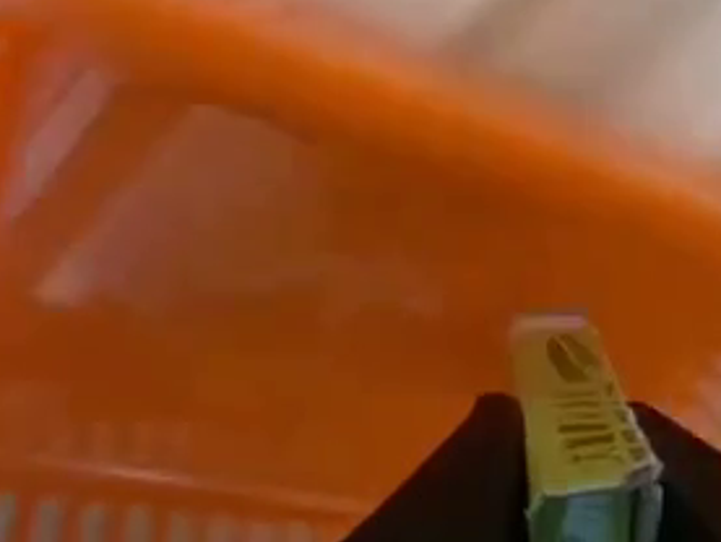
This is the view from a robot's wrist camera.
I'd like the distance from the camera to pixel 560,467.

About 75mm

Depth to pixel 266,389, please.

About 192mm

Is the camera more than 140mm away from pixel 654,504?

No

How far back from the lens is pixel 42,355?

About 176mm

How far away does pixel 352,316 sit from the point where this was shot?

About 188mm

Taking depth into account, what's the distance between pixel 654,504 and pixel 266,207?

About 113mm

